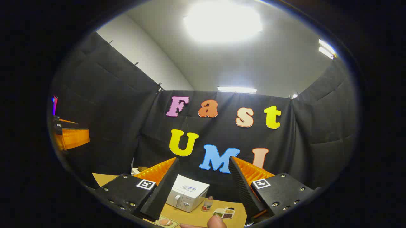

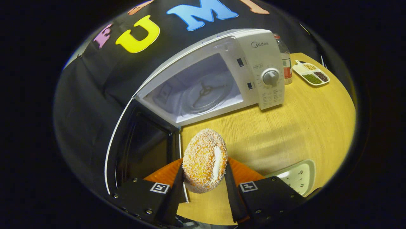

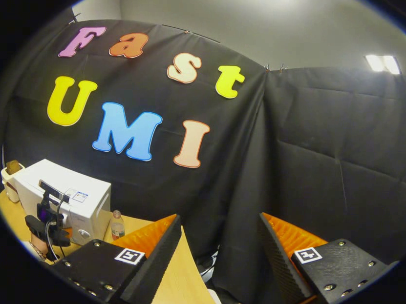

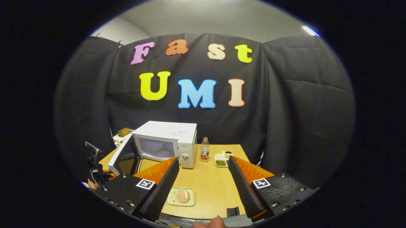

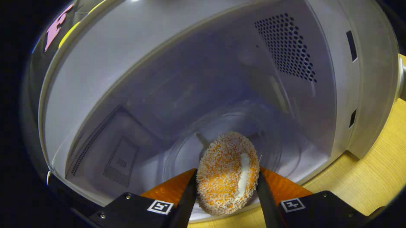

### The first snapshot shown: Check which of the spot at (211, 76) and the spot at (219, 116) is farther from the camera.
I think the spot at (211, 76).

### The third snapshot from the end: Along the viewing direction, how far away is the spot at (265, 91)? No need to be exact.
Its depth is about 3ft.

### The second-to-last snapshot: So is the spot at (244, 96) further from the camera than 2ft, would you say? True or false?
true

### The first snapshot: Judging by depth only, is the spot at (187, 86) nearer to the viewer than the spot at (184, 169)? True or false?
false

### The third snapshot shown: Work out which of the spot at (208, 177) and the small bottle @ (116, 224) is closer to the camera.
The small bottle @ (116, 224) is the nearer one.

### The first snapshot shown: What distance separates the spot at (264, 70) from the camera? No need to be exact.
Its depth is about 6ft.

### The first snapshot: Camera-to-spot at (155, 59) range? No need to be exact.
I'd estimate 6ft.

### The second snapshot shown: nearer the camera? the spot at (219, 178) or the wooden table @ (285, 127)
The nearer one is the spot at (219, 178).

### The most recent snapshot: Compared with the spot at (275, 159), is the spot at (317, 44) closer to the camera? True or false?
true

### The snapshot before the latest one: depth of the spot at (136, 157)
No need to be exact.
It's roughly 2ft from the lens.

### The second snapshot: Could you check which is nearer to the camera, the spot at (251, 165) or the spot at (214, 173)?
The spot at (214, 173) is closer to the camera.

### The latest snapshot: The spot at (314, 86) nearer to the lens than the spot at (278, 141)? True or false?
true

